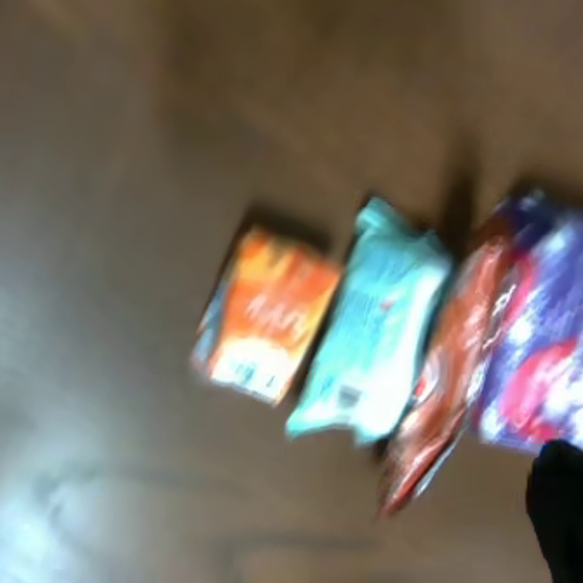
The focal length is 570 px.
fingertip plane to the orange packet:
7 inches.
